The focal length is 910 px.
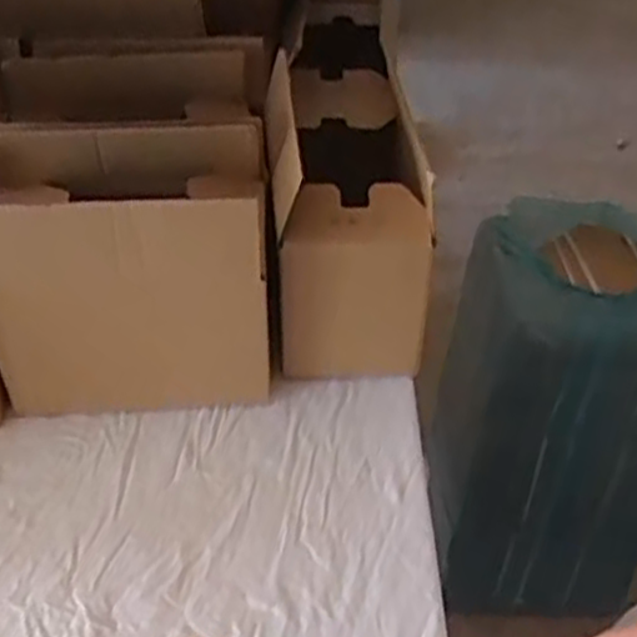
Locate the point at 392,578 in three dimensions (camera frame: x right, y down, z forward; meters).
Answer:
(0.059, 0.205, 0.710)

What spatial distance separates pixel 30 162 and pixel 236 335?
231mm

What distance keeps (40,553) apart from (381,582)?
0.898 ft

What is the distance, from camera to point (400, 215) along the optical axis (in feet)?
2.554

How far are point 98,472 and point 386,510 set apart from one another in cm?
25.2

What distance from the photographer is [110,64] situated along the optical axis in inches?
35.58

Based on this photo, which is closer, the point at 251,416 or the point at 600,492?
the point at 251,416

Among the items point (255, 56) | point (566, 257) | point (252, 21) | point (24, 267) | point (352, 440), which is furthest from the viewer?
point (566, 257)

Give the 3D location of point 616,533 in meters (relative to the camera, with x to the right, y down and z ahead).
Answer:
(0.450, 0.325, 1.357)

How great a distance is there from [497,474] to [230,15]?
0.729 m

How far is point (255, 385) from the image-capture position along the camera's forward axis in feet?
2.816

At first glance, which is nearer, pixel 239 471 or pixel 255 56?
pixel 239 471

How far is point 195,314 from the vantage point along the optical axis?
31.16 inches

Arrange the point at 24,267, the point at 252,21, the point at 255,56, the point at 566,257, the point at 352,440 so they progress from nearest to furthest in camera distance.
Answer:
the point at 24,267, the point at 352,440, the point at 255,56, the point at 252,21, the point at 566,257

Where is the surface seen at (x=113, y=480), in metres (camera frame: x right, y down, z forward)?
(-0.177, 0.140, 0.787)

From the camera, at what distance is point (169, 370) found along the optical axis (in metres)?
0.829

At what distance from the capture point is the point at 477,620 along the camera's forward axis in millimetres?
1444

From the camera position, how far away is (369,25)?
1.046m

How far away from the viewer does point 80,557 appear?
28.67 inches

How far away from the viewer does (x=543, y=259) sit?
1268 millimetres

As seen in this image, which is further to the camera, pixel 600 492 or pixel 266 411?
pixel 600 492

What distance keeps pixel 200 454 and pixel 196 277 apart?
6.29 inches

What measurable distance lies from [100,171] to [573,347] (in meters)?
0.648
